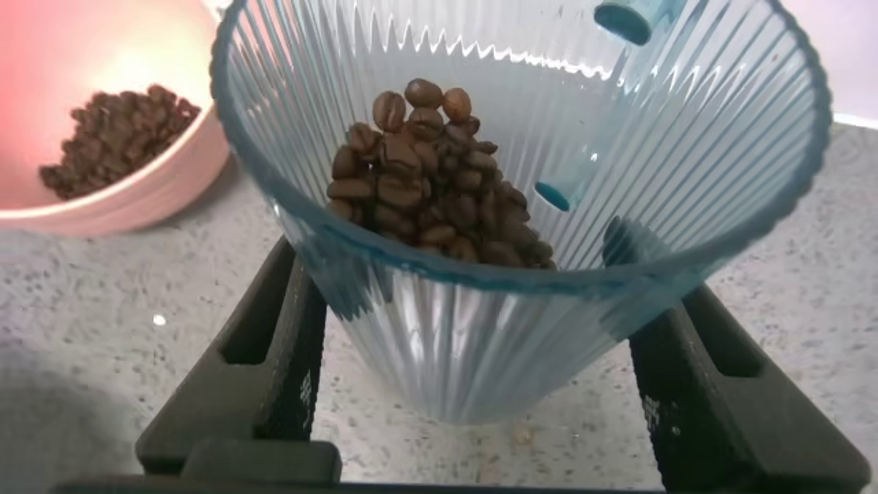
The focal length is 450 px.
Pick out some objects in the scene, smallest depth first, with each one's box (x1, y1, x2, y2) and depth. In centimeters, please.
- coffee bean: [327, 178, 373, 200], 10.8 cm
- coffee bean: [418, 225, 457, 244], 11.1 cm
- coffee bean: [377, 174, 423, 210], 11.1 cm
- coffee bean: [332, 145, 358, 180], 11.2 cm
- coffee bean: [381, 134, 421, 178], 11.2 cm
- coffee bean: [444, 195, 477, 231], 11.4 cm
- coffee bean: [413, 141, 439, 176], 11.6 cm
- coffee bean: [453, 169, 482, 192], 11.7 cm
- coffee bean: [407, 107, 444, 141], 11.9 cm
- coffee bean: [373, 91, 406, 132], 12.0 cm
- pink bowl: [0, 0, 229, 236], 23.9 cm

